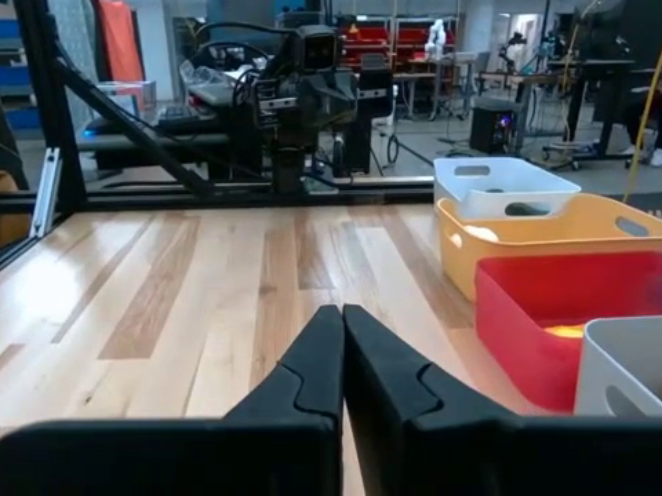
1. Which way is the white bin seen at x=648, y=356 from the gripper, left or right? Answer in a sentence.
To reach the white bin seen at x=648, y=356, the hand has to go right.
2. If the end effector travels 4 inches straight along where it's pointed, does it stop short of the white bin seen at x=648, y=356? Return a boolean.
True
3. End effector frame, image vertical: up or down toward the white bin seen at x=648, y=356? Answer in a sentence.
From the wrist cam's viewpoint, getting the tool on the white bin seen at x=648, y=356 means going down.
